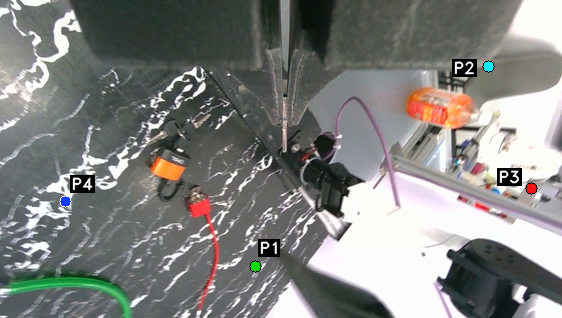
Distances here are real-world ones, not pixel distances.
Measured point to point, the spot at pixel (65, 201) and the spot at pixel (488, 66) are 258 cm apart.
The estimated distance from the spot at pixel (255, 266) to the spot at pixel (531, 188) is 79 cm.
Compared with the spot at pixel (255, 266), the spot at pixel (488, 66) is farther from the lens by 142 cm.
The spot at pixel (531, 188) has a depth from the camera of 80 cm.
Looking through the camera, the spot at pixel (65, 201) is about 37 cm away.
